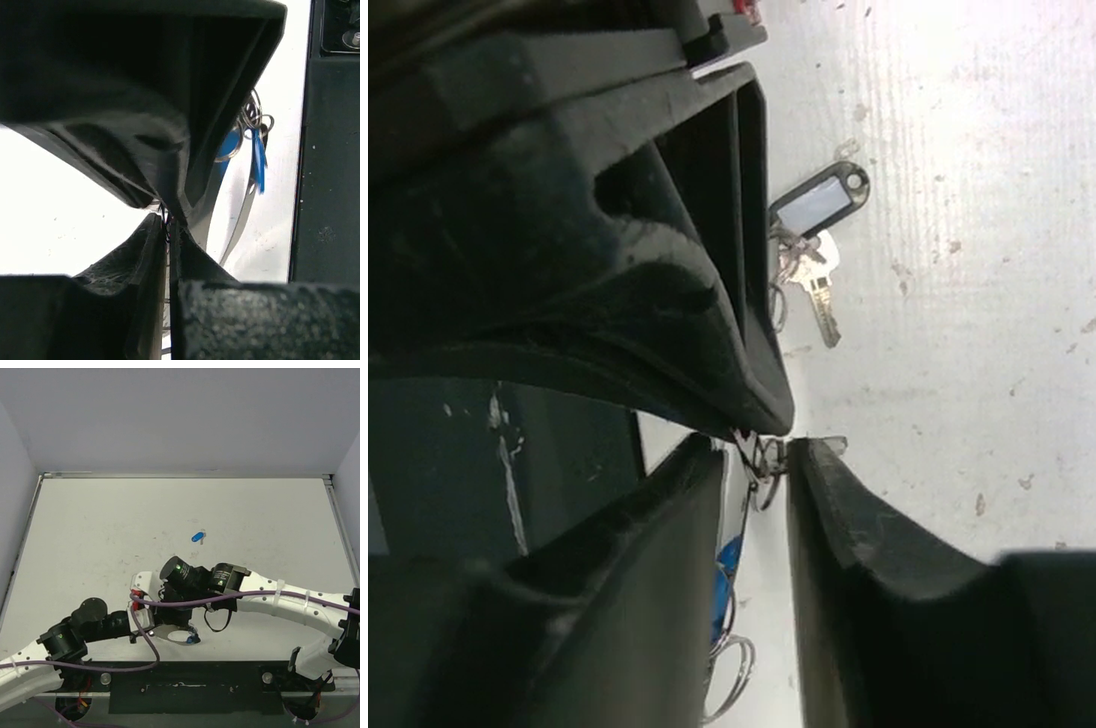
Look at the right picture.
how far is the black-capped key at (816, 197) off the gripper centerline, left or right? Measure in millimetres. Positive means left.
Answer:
-25
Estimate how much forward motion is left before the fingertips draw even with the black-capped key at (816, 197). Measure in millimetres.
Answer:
156
